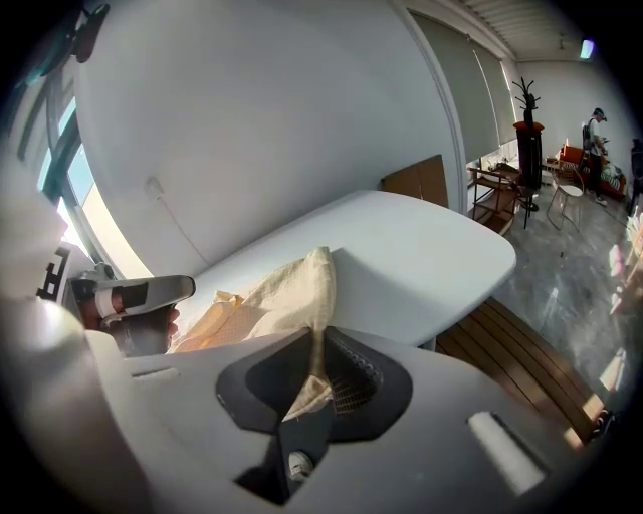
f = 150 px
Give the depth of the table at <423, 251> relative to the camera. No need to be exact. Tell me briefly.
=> The table at <423, 251> has a depth from the camera of 194 mm.
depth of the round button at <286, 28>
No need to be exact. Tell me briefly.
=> I don't see the round button anywhere in the frame.
